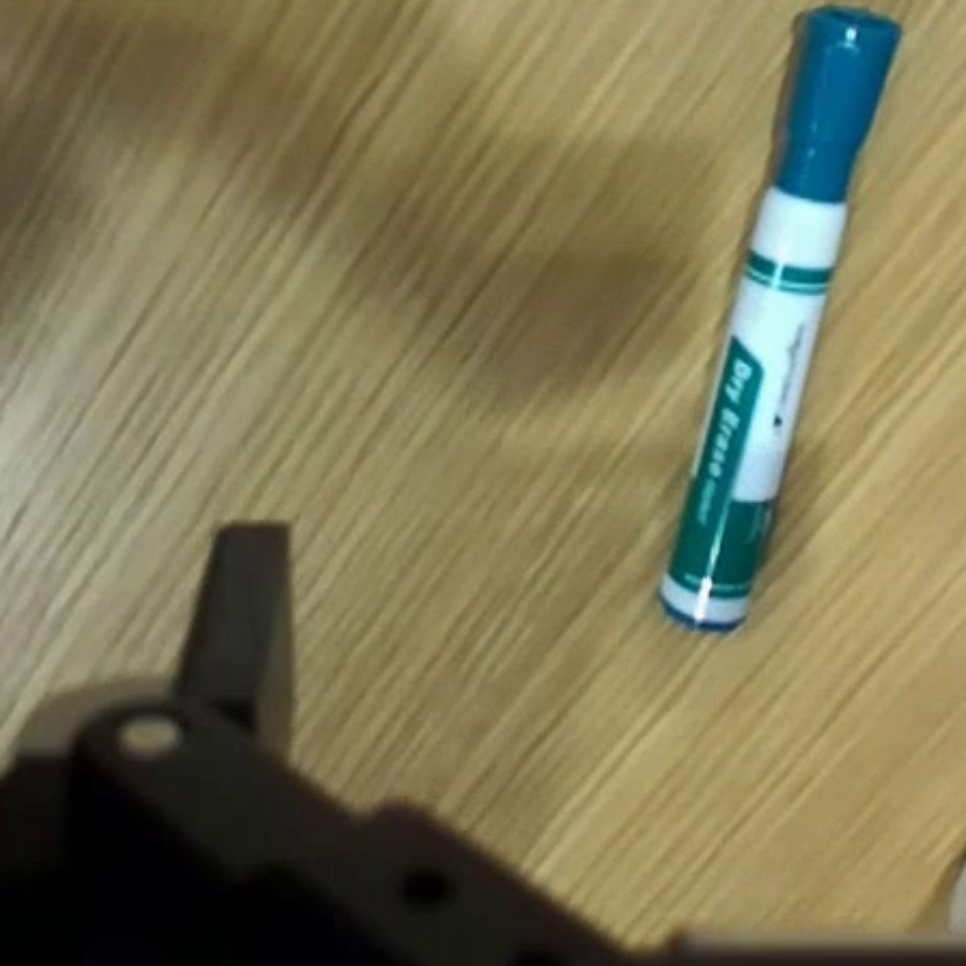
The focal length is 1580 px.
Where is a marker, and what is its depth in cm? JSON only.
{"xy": [848, 46], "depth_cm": 28.7}
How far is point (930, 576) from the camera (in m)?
0.353
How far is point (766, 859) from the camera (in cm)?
38.5
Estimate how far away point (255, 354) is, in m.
0.322
